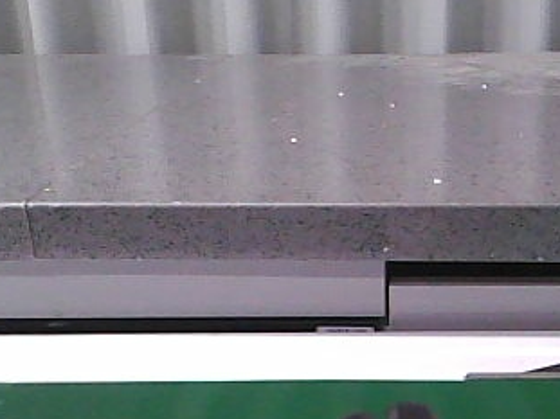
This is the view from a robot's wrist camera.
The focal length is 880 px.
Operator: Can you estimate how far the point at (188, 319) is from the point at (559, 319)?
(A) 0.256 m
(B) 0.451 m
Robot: (A) 0.256 m
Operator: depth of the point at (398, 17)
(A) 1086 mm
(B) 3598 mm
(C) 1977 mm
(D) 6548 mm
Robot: (A) 1086 mm
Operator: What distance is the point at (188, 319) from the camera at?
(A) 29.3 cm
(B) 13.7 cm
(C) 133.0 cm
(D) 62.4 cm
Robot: (D) 62.4 cm
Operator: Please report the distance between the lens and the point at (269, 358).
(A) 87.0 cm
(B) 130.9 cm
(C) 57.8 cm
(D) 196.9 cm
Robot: (C) 57.8 cm
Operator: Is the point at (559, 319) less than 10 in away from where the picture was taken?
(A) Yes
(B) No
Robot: (B) No
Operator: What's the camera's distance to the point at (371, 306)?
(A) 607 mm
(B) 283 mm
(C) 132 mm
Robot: (A) 607 mm
